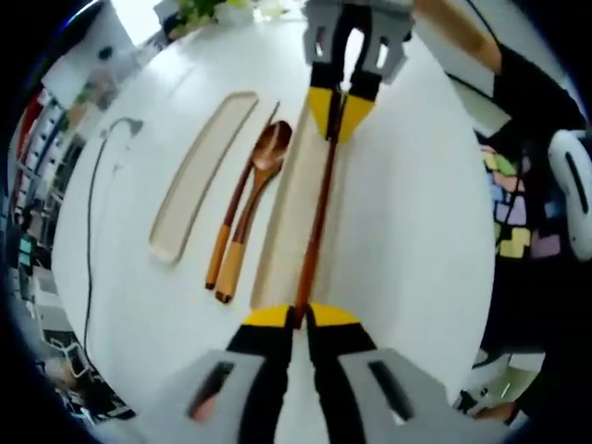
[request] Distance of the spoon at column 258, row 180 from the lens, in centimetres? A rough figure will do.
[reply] 18 cm.
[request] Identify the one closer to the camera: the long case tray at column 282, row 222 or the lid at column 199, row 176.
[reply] The long case tray.
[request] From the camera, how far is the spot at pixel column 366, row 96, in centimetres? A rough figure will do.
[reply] 12 cm.
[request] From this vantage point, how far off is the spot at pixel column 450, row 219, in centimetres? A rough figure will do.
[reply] 15 cm.
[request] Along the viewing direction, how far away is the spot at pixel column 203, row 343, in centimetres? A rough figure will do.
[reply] 14 cm.
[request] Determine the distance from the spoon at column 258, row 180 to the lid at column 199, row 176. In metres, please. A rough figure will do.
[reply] 0.08 m.
